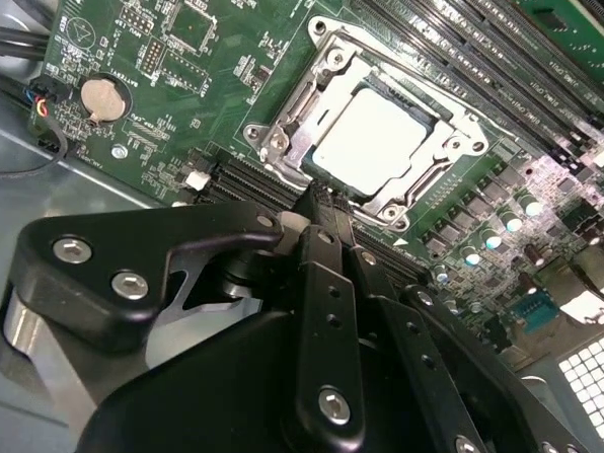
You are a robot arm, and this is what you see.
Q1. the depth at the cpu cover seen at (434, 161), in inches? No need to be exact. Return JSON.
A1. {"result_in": 8}

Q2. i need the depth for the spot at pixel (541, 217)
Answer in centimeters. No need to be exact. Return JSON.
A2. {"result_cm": 22}

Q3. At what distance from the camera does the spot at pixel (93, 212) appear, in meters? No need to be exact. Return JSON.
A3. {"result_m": 0.19}

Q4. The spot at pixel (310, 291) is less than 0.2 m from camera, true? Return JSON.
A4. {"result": true}

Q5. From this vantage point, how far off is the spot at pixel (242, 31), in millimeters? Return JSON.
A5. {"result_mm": 170}

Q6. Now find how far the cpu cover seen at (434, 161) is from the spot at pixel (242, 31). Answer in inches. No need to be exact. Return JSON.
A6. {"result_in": 4}

